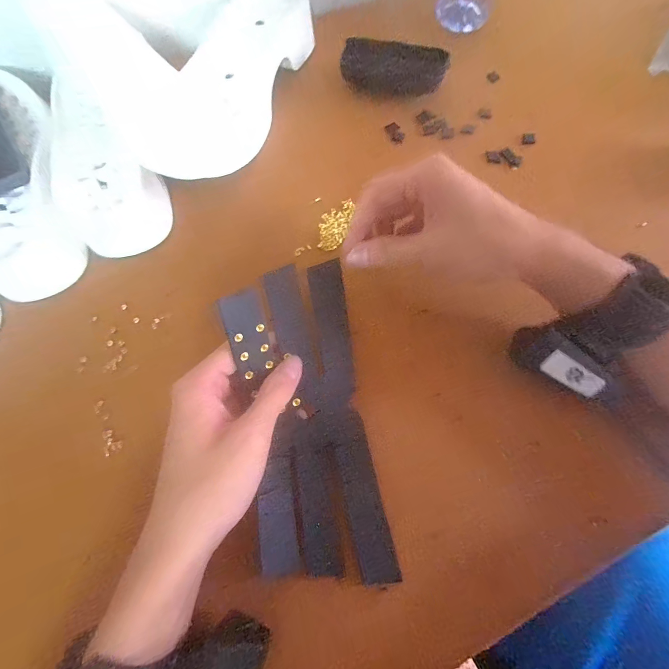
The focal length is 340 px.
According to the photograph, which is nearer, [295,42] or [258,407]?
[258,407]

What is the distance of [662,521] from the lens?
234 millimetres

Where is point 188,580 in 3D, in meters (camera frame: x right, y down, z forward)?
(-0.075, 0.127, 0.178)

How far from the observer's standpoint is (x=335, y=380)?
0.245 m

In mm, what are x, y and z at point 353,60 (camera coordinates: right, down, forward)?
(21, -290, 365)

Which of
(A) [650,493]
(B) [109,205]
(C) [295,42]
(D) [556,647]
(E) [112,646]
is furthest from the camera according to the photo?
(C) [295,42]

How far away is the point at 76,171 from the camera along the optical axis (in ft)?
0.931

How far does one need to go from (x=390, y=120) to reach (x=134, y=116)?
24.6 cm

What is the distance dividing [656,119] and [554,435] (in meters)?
0.397

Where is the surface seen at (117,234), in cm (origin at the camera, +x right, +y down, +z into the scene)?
(-18.1, -8.3, 28.7)

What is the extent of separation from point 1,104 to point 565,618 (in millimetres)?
716

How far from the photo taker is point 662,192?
0.387 m

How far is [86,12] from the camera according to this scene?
0.367 meters

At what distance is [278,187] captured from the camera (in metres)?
0.343

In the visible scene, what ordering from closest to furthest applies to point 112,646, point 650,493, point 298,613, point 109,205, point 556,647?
1. point 112,646
2. point 298,613
3. point 650,493
4. point 109,205
5. point 556,647

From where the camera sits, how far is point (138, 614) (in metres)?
0.162

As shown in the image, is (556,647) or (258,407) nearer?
(258,407)

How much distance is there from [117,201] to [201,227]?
0.221 ft

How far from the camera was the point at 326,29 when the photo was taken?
1.335 feet

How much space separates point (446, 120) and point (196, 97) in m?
0.251

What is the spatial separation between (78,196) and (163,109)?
0.120 metres

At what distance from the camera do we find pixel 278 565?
0.721ft

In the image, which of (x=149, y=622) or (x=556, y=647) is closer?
(x=149, y=622)
